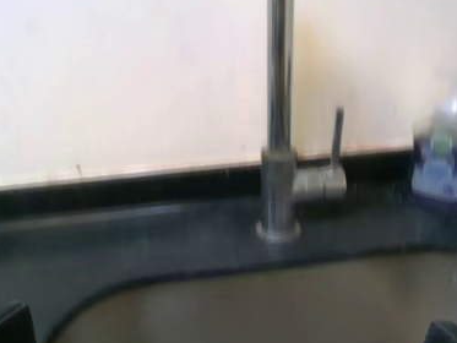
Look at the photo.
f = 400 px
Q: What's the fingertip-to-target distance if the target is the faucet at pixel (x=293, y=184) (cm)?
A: 32.7
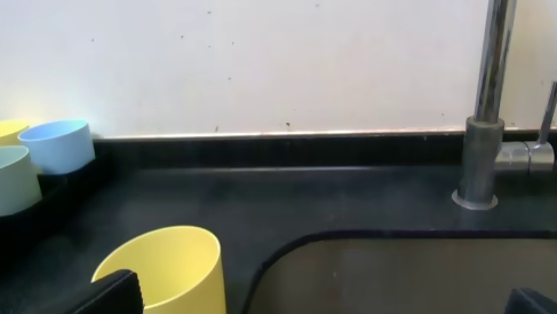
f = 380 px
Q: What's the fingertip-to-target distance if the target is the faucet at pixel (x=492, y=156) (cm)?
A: 33.6
